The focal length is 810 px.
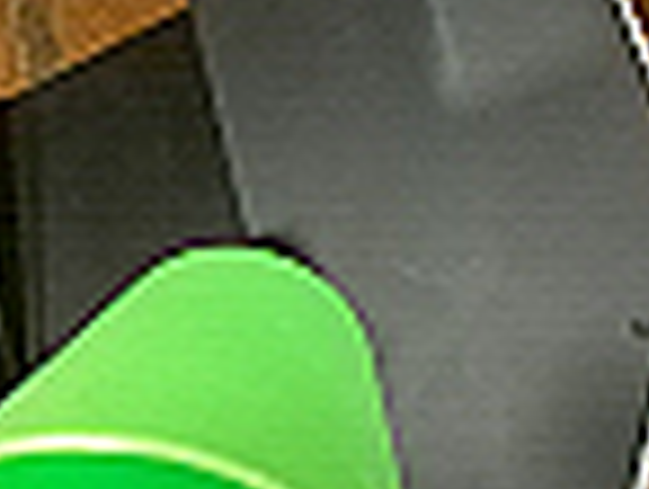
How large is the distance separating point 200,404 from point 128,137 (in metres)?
0.440

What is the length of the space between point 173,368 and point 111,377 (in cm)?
1.1

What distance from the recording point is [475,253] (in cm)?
41.6

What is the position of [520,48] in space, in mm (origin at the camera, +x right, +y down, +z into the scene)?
(99, -100, 422)

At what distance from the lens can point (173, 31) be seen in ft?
1.789

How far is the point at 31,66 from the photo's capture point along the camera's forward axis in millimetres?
860

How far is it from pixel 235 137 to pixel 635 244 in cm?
22.3

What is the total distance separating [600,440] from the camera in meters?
0.381

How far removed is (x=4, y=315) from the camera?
0.520 metres

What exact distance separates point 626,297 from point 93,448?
329mm

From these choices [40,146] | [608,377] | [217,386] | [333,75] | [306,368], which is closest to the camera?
[217,386]

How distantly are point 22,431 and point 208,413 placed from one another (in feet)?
0.091

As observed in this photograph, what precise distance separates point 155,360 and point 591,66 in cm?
33.1

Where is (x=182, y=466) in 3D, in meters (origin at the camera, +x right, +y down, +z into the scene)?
(-0.029, 0.045, 0.159)

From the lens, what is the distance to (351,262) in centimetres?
43.6

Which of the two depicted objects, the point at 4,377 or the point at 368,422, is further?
the point at 4,377

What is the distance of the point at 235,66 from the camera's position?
477 millimetres

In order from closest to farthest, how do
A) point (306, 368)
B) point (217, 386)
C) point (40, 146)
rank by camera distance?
1. point (217, 386)
2. point (306, 368)
3. point (40, 146)

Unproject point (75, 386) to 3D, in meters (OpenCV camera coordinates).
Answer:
(-0.042, 0.024, 0.131)

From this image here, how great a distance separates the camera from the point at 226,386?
137mm

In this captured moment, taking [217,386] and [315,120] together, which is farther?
[315,120]

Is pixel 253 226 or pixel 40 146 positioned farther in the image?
pixel 40 146

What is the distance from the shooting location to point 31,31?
861 mm
